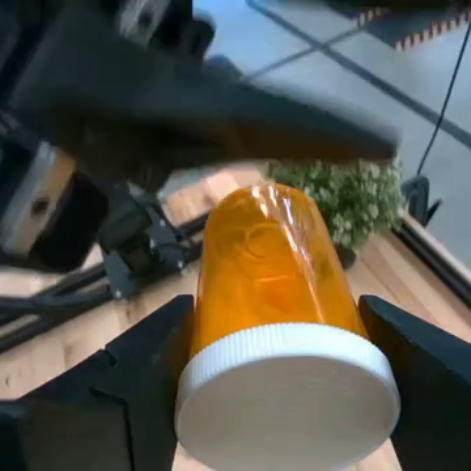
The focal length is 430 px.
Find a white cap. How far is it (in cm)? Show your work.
Location: (289, 393)
Opposite edges: (178, 397), (398, 397)
Size in pixels = 398 - 178 = 220 px
True size ≈ 4.2 cm
Depth = focal length · true size / size in pixels = 430 · 4.2 / 220 = 8.2 cm
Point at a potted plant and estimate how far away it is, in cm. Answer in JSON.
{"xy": [353, 191], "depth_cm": 48.0}
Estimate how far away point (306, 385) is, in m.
0.079
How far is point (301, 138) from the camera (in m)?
0.096
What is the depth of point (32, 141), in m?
0.112
